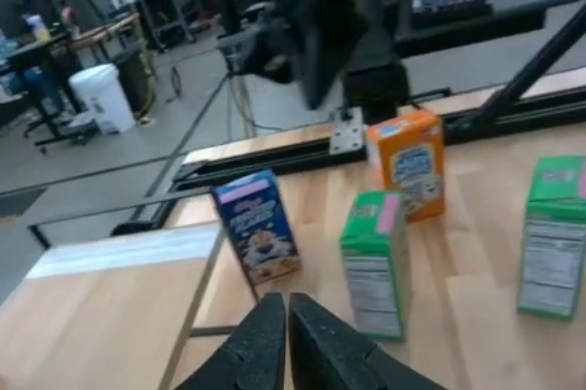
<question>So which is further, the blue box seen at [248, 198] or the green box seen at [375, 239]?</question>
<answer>The blue box</answer>
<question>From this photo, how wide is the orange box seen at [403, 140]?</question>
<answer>~0.078 m</answer>
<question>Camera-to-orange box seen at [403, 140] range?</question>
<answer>~0.455 m</answer>
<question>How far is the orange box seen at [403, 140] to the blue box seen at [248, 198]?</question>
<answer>~0.181 m</answer>
